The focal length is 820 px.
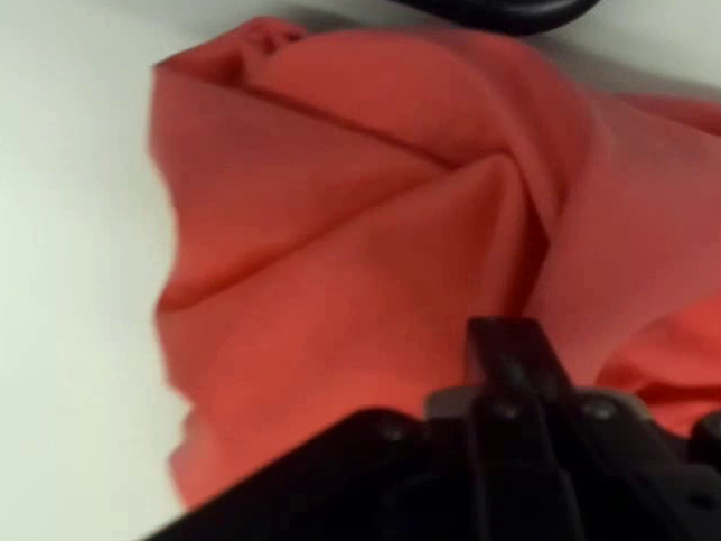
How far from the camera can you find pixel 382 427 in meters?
0.120

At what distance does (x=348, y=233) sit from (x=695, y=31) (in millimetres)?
136

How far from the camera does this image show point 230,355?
0.244 m

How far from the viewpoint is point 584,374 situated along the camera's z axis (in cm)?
21.9

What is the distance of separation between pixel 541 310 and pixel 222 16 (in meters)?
0.146

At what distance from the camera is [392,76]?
0.787 feet

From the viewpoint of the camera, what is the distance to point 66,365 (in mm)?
304

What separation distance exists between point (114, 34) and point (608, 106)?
163mm

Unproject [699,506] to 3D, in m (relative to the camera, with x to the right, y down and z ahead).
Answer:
(0.040, 0.028, 0.097)

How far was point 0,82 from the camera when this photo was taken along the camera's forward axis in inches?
11.08

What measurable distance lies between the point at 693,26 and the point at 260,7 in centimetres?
14.2

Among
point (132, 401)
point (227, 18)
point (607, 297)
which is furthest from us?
point (132, 401)

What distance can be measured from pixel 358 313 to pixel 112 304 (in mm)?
111

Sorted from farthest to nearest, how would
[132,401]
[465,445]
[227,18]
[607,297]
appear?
[132,401] → [227,18] → [607,297] → [465,445]

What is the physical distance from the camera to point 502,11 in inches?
9.58

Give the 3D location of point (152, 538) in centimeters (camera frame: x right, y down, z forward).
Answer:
(-2.5, 3.2, 9.7)

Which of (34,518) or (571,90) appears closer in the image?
(571,90)

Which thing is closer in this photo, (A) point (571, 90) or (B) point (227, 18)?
(A) point (571, 90)

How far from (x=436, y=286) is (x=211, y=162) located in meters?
0.076

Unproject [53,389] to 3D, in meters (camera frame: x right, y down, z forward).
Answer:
(-0.115, 0.045, 0.306)

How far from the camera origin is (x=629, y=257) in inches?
8.85

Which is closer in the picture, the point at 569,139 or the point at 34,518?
the point at 569,139

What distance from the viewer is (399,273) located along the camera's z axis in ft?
0.763
